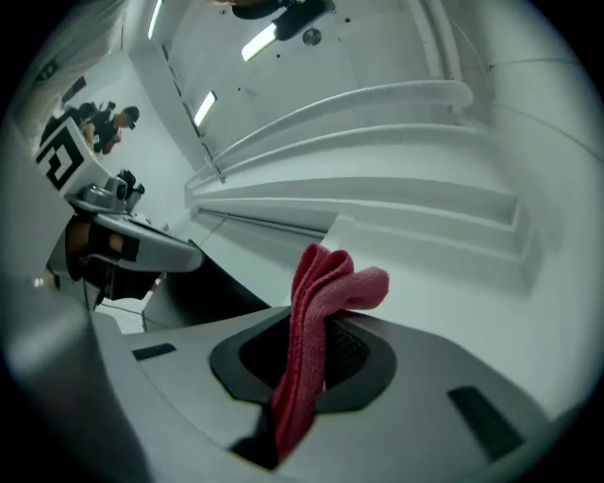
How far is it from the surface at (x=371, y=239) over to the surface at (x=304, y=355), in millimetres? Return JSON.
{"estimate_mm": 641}
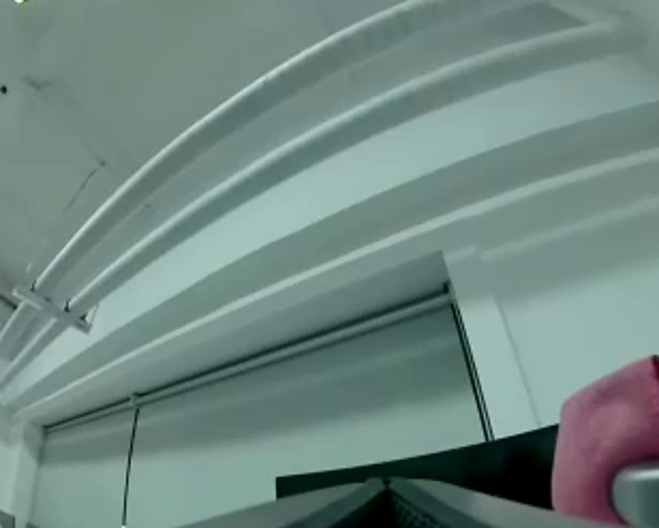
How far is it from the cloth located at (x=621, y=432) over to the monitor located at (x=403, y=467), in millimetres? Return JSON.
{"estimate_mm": 293}
